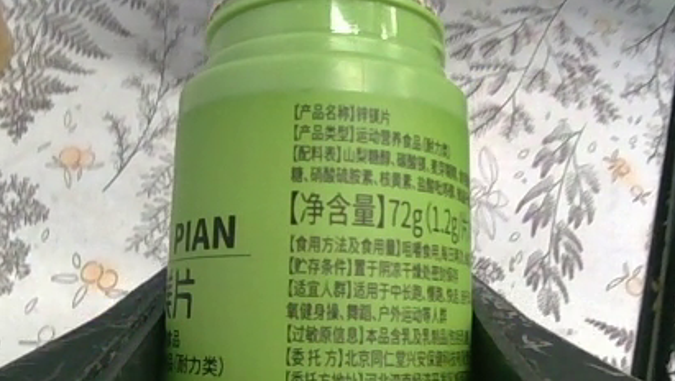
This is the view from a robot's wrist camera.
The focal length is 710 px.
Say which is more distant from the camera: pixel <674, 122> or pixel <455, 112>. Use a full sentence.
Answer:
Ranking pixel <674, 122> and pixel <455, 112> by depth, the farther comes out as pixel <674, 122>.
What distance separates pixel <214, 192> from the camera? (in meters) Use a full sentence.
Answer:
Pixel <214, 192> has a depth from the camera of 0.100 m.
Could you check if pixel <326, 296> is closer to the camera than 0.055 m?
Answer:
no
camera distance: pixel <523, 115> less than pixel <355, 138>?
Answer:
no
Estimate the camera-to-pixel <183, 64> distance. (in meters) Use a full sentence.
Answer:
The range from the camera to pixel <183, 64> is 0.363 m.
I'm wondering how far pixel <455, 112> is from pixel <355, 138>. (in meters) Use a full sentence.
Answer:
The direct distance between pixel <355, 138> and pixel <455, 112> works out to 0.021 m.
